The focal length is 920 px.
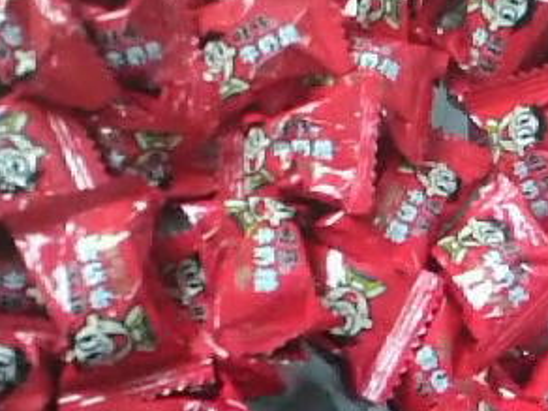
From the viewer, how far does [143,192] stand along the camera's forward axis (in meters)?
0.183

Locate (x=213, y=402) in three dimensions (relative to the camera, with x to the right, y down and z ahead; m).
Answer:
(-0.012, 0.038, 0.179)

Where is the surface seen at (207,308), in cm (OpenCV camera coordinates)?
(-1.3, 2.1, 18.6)

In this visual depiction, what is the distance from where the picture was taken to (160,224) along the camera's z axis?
19.5 cm

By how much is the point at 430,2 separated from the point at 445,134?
0.100ft

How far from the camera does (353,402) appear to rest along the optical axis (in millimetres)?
197

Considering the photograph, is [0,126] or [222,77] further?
[222,77]

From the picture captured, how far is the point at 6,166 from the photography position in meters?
0.184

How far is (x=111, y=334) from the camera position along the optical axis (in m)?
0.175

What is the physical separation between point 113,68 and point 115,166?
2.3 centimetres

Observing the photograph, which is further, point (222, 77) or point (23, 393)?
point (222, 77)

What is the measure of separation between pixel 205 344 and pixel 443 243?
2.27 inches

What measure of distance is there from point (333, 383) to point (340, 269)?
0.028 metres

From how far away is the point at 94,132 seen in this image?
0.643 ft

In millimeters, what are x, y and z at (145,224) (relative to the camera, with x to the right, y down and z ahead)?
(-25, 4, 181)

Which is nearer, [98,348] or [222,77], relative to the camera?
[98,348]

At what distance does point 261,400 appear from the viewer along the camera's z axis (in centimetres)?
20.1

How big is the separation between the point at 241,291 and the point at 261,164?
0.037 metres

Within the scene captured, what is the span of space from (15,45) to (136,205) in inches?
1.60

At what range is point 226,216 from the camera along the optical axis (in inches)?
7.36

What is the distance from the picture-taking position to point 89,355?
0.175 m
